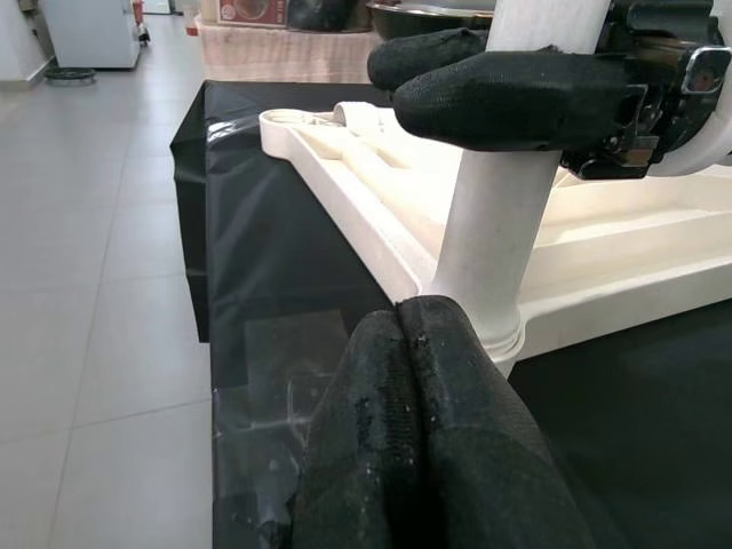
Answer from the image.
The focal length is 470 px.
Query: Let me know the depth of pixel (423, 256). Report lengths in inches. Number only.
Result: 9.8
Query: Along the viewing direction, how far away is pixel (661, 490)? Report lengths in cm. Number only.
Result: 19.5
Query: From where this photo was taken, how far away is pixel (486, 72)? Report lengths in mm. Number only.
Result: 114
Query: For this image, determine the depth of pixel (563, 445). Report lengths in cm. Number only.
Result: 20.8
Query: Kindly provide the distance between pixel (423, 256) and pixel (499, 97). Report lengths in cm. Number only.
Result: 13.9
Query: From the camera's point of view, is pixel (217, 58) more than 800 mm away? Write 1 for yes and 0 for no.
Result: 1
